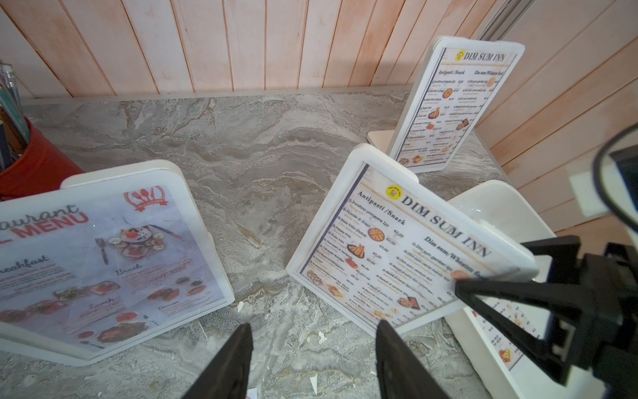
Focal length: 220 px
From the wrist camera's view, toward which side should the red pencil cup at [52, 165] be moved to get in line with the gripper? right
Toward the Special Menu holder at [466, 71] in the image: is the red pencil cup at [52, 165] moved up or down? up
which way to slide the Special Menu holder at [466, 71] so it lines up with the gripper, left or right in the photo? left
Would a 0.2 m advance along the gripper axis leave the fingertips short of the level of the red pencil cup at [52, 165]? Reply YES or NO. NO
